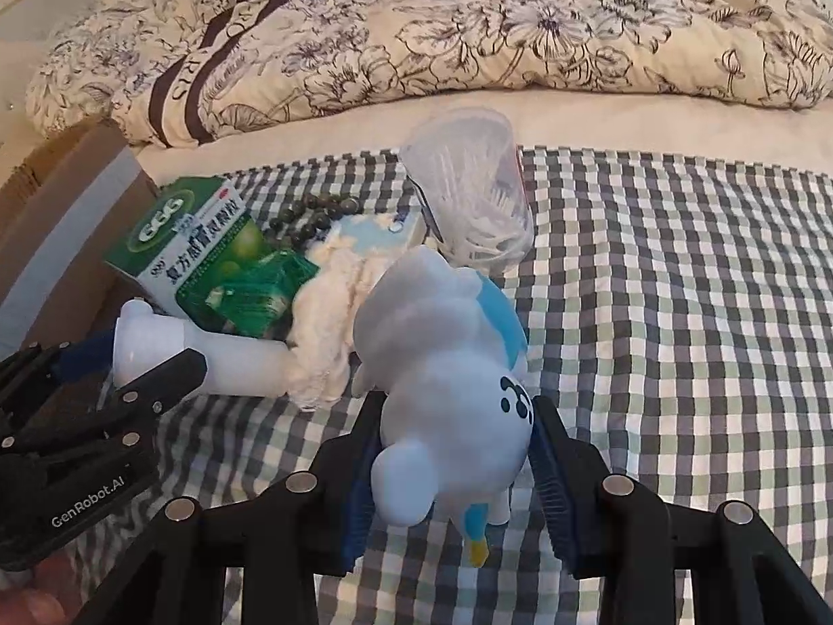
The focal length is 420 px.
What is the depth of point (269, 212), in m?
0.332
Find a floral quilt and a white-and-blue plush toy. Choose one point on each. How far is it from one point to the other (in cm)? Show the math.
Floral quilt: pixel (292, 8), depth: about 52.9 cm
White-and-blue plush toy: pixel (439, 338), depth: about 9.7 cm
Difference in the image plane: about 55.6 cm
Depth difference = 52.9 - 9.7 = 43.2 cm
Distance = sqrt(difference in the image plane^2 + depth difference^2) = sqrt(55.6^2 + 43.2^2) = 70.4 cm
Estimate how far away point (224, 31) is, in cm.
51.9
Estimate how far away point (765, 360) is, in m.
0.189
